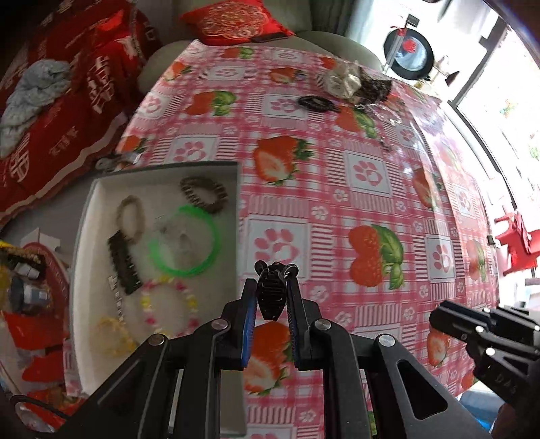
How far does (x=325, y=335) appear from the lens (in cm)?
7.2

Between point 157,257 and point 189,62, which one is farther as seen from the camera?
point 189,62

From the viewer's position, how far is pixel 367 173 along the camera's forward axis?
0.888 feet

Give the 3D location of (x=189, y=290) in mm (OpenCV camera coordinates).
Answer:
(-84, 61, 194)

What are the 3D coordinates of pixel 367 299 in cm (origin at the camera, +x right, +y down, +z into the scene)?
(10.8, 7.8, 21.2)

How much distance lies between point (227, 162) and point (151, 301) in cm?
17.3

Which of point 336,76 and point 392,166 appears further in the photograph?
point 336,76

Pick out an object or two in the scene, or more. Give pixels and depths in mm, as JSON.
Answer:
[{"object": "pink strawberry-and-pawprint cloth", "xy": [338, 209], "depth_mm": 246}]

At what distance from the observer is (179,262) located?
20.2cm

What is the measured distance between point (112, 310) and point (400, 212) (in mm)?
394

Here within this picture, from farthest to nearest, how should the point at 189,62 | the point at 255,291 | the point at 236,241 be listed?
1. the point at 189,62
2. the point at 236,241
3. the point at 255,291

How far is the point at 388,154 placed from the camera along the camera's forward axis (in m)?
0.291

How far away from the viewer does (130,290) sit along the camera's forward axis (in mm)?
183

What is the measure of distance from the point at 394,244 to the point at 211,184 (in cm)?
23.8

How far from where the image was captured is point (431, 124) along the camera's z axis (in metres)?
0.355

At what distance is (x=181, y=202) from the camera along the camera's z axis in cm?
22.7

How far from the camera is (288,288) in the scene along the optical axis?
0.109 meters

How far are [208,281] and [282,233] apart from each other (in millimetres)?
95
